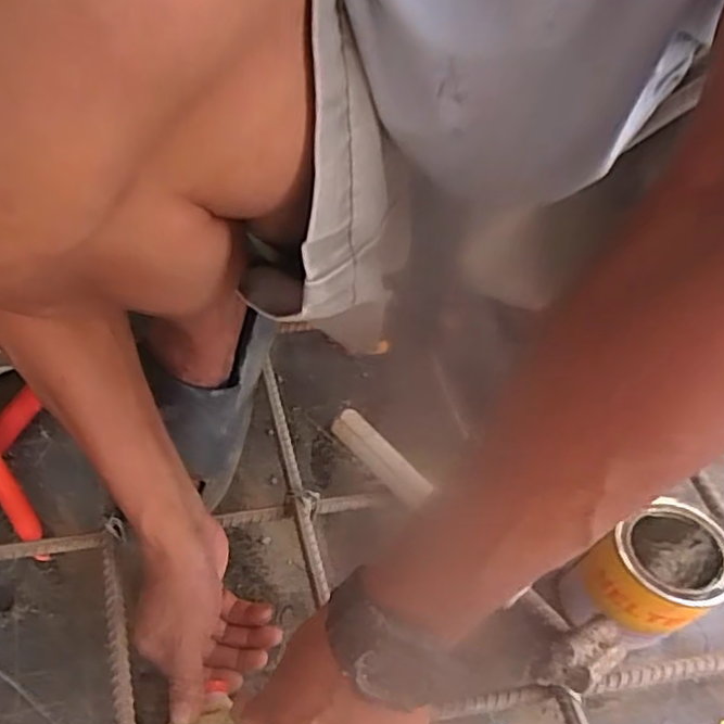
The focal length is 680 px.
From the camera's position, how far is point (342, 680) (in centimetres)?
34.1

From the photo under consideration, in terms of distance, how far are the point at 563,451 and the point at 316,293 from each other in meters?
0.117

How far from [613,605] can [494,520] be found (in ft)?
0.854

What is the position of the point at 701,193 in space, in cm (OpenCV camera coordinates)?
(10.6, -5.0, 26.5)

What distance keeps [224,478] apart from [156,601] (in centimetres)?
16.5

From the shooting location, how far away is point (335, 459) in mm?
630

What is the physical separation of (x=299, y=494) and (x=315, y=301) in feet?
0.910

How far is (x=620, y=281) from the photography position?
29.1cm

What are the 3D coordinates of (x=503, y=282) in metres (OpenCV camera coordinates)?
(0.091, -0.048, 0.527)

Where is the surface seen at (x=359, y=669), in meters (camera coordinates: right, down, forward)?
(-0.002, 0.155, 0.322)

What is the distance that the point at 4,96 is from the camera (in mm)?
134

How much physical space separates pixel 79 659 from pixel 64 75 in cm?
46.1

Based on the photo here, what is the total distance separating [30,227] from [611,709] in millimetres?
553

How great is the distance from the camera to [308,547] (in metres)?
0.489

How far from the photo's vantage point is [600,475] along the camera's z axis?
0.917 feet

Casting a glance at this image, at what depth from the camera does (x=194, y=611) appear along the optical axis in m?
0.418

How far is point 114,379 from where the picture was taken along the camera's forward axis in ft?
1.324

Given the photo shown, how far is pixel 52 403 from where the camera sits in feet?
1.290
